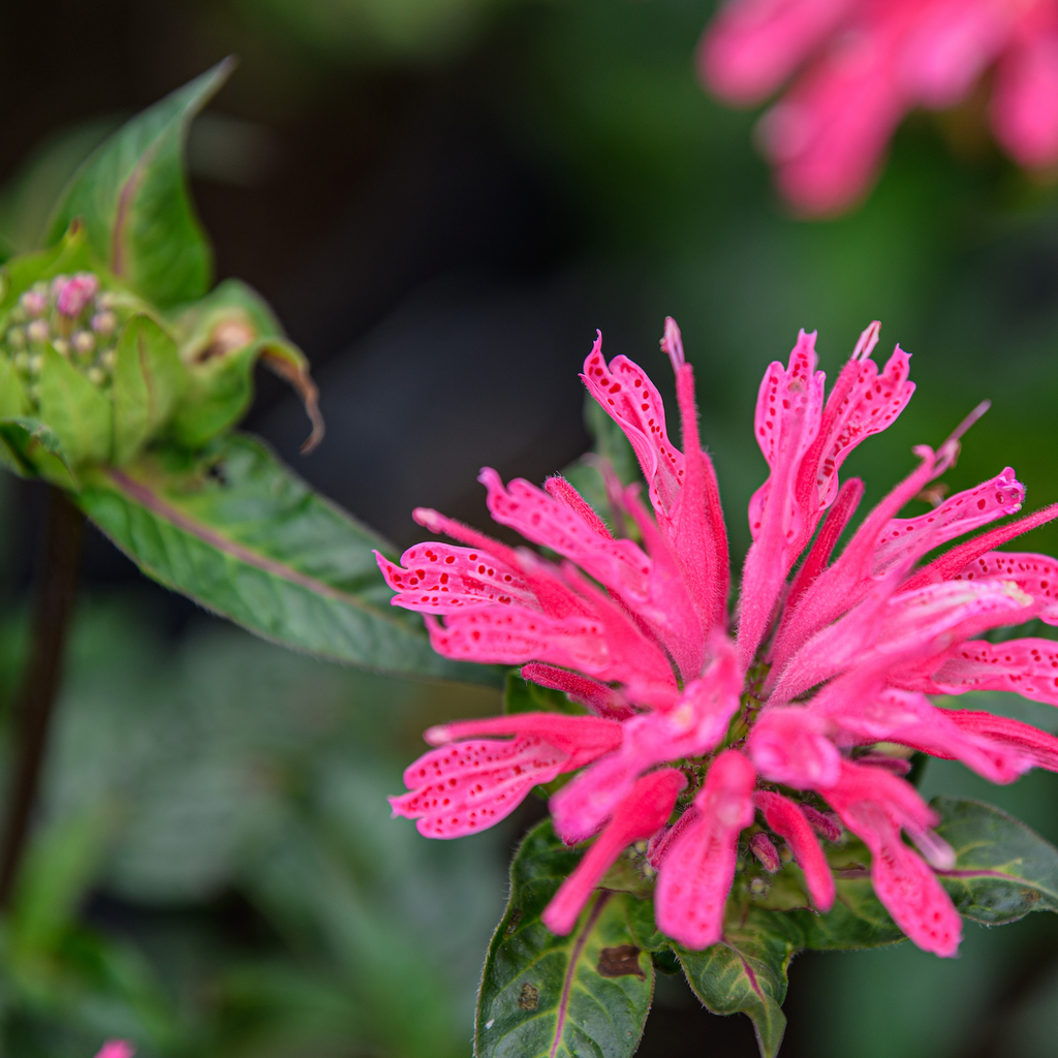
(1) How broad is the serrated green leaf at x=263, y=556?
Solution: 0.5 in.
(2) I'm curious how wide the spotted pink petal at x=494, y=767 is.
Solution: 0.3 in.
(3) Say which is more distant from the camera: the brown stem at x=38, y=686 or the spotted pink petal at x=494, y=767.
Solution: The brown stem.
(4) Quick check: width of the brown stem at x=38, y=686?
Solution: 0.1 in.
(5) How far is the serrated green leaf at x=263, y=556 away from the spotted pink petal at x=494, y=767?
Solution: 1.2 in.
